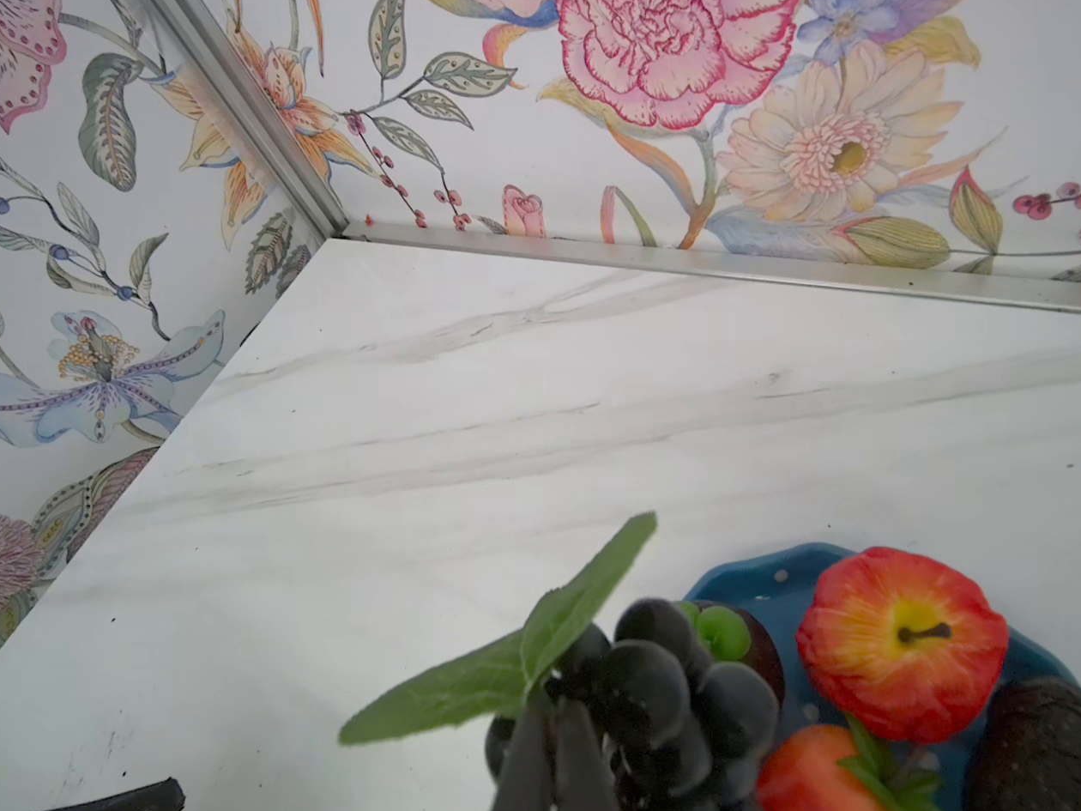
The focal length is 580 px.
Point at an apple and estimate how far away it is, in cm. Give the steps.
Pixel: (905, 638)
Opposite edges: (863, 722), (939, 563)
Apparent size = √((939 − 863)² + (722 − 563)²) = 176 px
Real size ≈ 6.3 cm
Depth = focal length × real size / apparent size = 580 × 6.3 / 176 = 20.8 cm
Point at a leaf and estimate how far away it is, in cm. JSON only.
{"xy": [104, 133], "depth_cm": 48.7}
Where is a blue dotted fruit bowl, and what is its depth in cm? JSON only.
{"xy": [768, 584], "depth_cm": 29.2}
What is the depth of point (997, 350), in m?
0.34
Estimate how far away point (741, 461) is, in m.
0.35
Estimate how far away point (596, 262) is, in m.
0.50
